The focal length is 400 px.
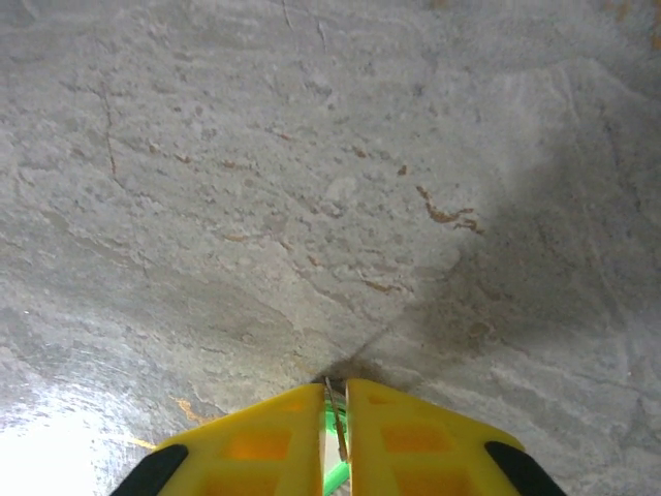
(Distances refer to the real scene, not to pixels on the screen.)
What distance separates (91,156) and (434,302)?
86 mm

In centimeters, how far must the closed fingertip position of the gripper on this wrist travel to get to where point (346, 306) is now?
2.2

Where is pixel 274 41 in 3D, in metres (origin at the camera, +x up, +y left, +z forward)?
(0.040, 0.011, 0.078)

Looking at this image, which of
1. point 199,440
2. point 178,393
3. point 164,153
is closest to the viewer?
point 199,440

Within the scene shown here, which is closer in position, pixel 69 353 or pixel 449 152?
pixel 449 152

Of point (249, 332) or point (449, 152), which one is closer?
point (449, 152)

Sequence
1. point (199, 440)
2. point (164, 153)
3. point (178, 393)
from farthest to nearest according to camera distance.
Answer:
point (178, 393)
point (164, 153)
point (199, 440)

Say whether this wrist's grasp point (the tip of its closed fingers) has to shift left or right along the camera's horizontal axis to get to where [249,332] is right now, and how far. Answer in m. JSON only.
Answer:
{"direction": "left", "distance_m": 0.022}

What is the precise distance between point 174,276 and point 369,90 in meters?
0.064

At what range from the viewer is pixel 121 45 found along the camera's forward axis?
0.278ft

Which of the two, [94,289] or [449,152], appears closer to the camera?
[449,152]

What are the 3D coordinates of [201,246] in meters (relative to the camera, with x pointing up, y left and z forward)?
(0.000, 0.031, 0.096)

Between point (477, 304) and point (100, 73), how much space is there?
0.096 metres

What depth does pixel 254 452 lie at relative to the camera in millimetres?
74

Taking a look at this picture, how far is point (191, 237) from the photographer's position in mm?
96

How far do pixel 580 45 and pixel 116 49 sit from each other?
0.091 m

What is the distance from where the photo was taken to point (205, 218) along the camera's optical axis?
94 millimetres

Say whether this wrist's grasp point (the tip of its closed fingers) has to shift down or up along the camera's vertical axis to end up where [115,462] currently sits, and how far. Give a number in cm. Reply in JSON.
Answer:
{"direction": "down", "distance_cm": 3.3}

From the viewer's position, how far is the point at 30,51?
8.9 cm

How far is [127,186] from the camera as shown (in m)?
0.095

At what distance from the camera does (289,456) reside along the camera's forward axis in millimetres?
62

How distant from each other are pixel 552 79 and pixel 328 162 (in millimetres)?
44

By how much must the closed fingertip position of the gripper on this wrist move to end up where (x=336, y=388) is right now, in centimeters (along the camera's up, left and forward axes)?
(0.0, 0.0, 0.8)

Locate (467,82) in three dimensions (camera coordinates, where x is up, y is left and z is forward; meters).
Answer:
(0.031, -0.025, 0.074)

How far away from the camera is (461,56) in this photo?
0.239 feet

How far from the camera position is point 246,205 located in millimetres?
91

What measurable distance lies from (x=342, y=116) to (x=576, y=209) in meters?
0.049
